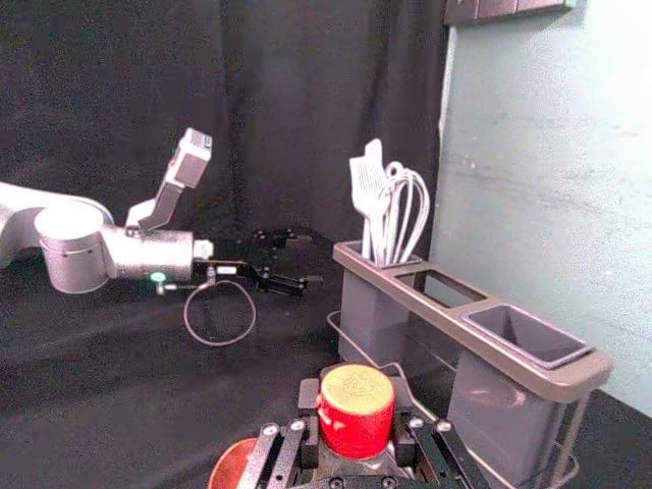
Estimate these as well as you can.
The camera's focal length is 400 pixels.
Question: From the camera, how far is pixel [105, 312]?
A: 4.029 m B: 1.079 m C: 0.558 m D: 2.085 m
Answer: C

Question: Check whether pixel [389, 250] lies at a greater depth than pixel [253, 189].
A: No B: Yes
Answer: A

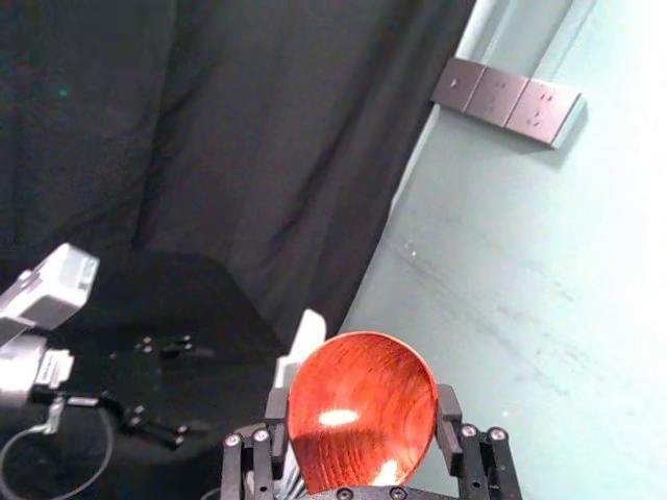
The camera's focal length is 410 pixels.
Question: From the camera, how far is pixel [396, 266]?
A: 1.891 m B: 3.944 m C: 0.907 m D: 0.435 m
Answer: C

Question: Check whether pixel [362, 48] lies at a greater depth than pixel [586, 131].
A: No B: Yes
Answer: B

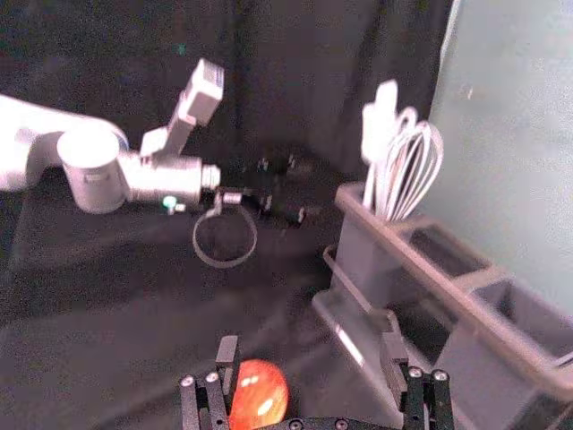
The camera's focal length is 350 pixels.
Question: From the camera, how far is pixel [175, 309]?
A: 0.414 m B: 0.240 m
Answer: A

Question: Check whether pixel [512, 112] lies at a greater depth than pixel [42, 23].
A: No B: Yes
Answer: B

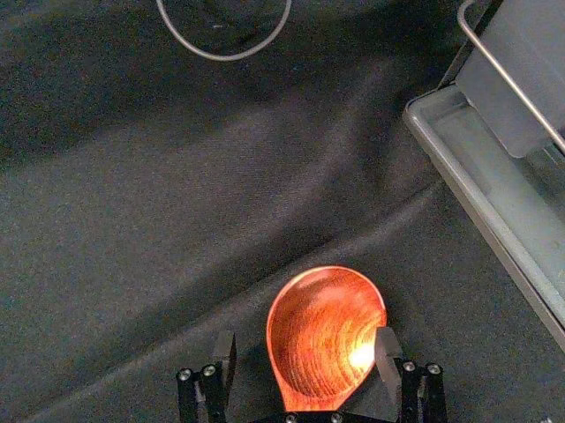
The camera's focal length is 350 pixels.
Question: From the camera, how far is pixel [297, 52]?
A: 0.742 m B: 0.263 m C: 0.372 m D: 0.525 m
Answer: B

Question: Check whether pixel [264, 323] lies at a greater depth than pixel [377, 160].
A: No B: Yes
Answer: A

